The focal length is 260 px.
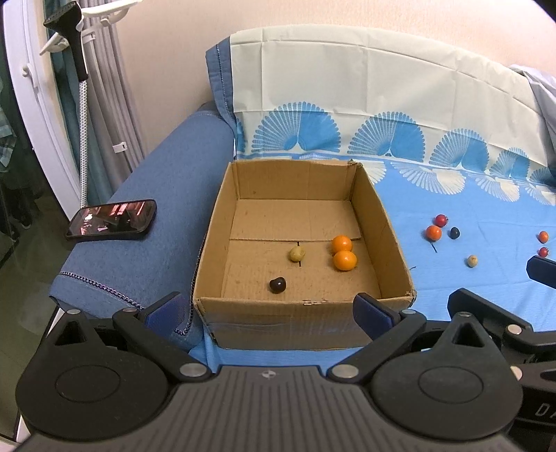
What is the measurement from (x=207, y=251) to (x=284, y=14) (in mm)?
818

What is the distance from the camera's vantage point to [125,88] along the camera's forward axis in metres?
0.81

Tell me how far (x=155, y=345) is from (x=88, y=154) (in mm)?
915

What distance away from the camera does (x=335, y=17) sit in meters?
0.62

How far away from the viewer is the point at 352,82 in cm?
64.0

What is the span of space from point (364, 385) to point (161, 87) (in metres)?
1.12

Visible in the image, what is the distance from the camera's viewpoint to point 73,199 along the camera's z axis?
0.88m

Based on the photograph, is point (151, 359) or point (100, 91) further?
point (100, 91)

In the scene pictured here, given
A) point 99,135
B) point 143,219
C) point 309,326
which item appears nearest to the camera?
point 309,326

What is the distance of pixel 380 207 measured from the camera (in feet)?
1.38

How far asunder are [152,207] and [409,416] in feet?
1.33

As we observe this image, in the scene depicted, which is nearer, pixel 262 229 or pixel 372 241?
pixel 372 241

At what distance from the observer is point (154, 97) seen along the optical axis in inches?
34.91

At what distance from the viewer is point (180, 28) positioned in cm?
68.4

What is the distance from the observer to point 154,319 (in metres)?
0.10

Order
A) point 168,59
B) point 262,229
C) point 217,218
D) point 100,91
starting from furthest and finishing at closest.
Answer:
point 168,59 → point 100,91 → point 262,229 → point 217,218

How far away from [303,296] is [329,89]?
0.59m

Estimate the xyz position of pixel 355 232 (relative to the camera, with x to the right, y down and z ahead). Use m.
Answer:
(0.173, -0.001, 0.513)

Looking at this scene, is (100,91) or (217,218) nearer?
(217,218)

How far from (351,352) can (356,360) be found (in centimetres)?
35.1

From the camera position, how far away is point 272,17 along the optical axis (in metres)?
0.65

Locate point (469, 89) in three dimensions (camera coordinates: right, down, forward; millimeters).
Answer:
(667, -481, 572)

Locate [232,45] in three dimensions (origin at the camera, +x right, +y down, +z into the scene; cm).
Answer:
(-11.5, -55.4, 61.6)
